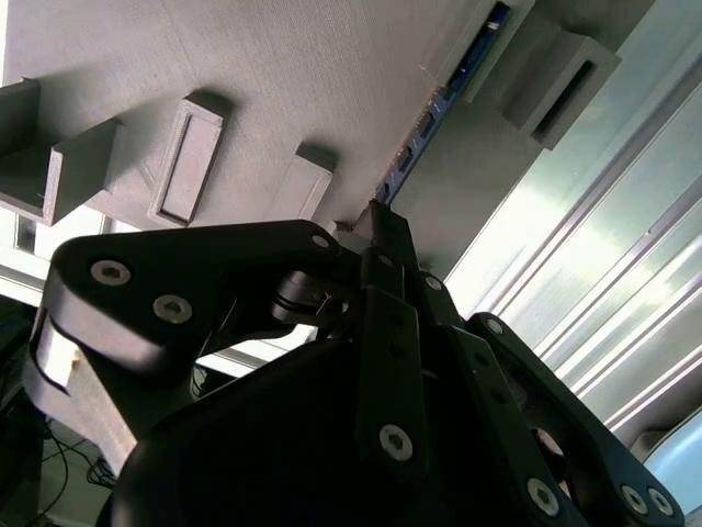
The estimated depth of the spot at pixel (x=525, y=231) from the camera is 0.206m.
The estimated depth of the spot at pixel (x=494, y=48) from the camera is 0.139m.
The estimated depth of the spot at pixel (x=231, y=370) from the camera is 0.264m.
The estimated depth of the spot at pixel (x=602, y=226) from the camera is 0.203m.
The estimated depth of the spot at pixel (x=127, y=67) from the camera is 0.168m.
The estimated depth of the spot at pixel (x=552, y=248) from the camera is 0.211m.
